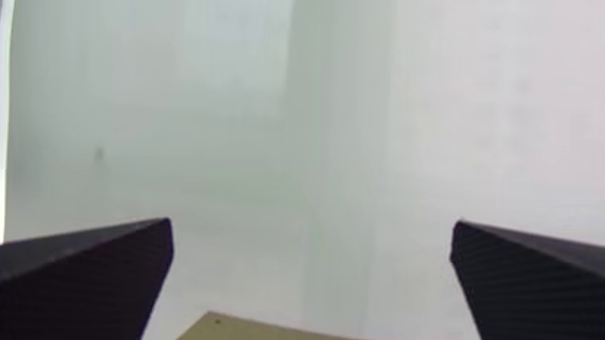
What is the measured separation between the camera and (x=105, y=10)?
2.139 feet

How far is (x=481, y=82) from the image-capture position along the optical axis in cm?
55.8

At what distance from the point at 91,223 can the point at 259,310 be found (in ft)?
0.890

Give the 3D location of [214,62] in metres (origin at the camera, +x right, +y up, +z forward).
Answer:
(-0.112, 0.135, 0.623)

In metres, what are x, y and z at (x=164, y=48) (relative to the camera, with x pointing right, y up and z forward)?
(-0.183, 0.157, 0.637)

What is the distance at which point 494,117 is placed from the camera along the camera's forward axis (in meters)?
0.559

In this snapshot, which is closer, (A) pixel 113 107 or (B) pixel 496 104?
(B) pixel 496 104

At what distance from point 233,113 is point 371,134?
0.174 metres

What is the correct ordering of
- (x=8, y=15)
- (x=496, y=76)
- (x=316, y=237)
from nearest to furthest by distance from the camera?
(x=496, y=76) → (x=316, y=237) → (x=8, y=15)

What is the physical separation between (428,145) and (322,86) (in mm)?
144

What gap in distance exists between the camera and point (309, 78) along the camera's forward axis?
0.599m

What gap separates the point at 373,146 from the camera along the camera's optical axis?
0.592m

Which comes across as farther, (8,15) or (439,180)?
(8,15)

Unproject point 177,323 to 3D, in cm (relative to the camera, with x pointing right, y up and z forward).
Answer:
(-17.3, -21.8, 67.2)

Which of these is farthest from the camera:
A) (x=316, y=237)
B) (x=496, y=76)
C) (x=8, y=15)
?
(x=8, y=15)

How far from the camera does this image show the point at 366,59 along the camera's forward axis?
0.583 metres

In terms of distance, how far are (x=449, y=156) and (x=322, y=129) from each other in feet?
0.506

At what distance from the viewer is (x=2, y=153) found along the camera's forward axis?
0.723 metres

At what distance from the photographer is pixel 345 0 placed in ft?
1.903

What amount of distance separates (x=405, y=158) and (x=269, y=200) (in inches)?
6.82

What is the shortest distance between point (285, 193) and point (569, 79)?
37.1 centimetres

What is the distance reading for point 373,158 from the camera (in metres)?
0.593

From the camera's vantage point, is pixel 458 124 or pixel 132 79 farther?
pixel 132 79
